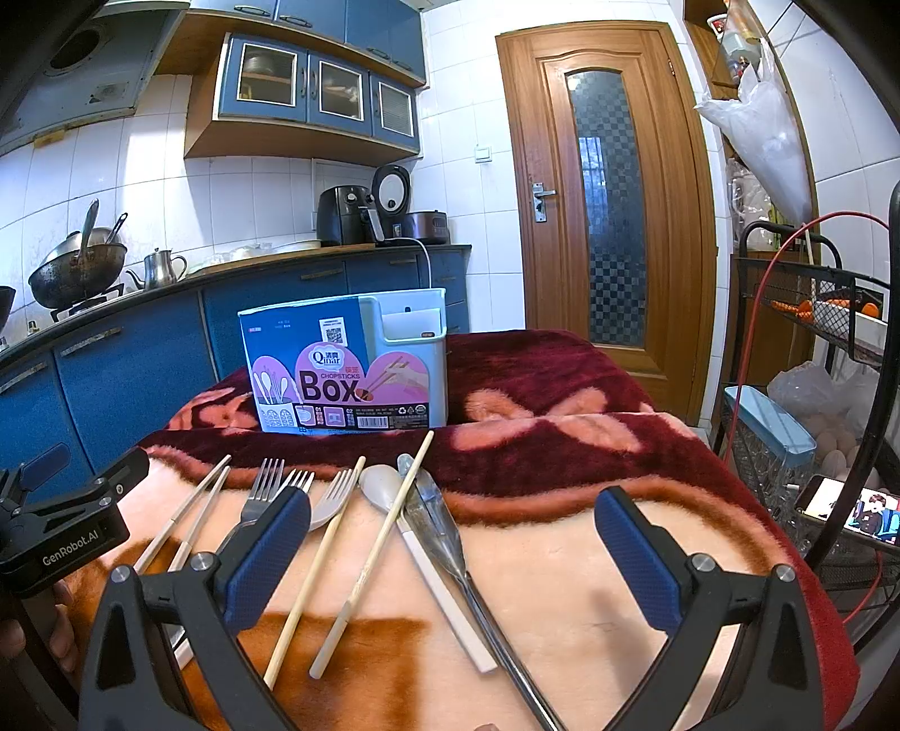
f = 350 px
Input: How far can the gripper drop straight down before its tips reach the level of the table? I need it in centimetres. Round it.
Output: 5
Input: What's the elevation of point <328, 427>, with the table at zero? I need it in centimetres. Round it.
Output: 0
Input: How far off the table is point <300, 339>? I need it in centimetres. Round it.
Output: 8
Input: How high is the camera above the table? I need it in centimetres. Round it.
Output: 13
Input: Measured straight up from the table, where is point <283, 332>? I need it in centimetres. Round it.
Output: 9
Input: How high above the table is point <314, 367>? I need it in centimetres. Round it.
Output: 6
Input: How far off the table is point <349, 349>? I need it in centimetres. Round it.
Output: 7
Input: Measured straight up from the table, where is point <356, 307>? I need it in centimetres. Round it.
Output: 10
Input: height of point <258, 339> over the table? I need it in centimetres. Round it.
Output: 9
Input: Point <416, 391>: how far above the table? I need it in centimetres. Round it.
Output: 3
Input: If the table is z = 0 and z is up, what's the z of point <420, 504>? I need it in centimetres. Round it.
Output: 0
